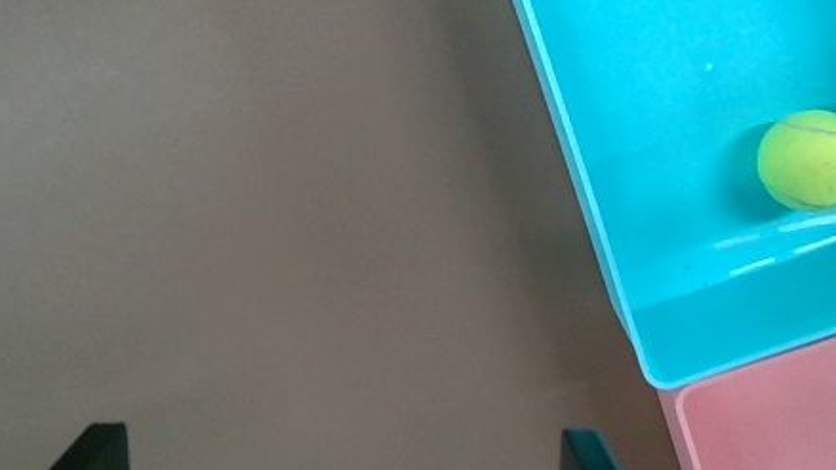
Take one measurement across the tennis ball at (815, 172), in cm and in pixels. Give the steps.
Physical span ≈ 6.5 cm
Edge pixels: (815, 111), (815, 210)
Span in pixels = 210 - 111 = 99 px
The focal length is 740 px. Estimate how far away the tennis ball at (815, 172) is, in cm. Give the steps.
Depth = focal length · physical span / span in pixels = 740 · 6.5 / 99 = 48.6 cm
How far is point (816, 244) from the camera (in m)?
0.528
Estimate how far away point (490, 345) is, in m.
0.543
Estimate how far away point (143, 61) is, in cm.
51.5
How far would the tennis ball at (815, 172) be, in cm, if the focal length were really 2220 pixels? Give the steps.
Depth = focal length · physical span / span in pixels = 2220 · 6.5 / 99 = 145.8 cm
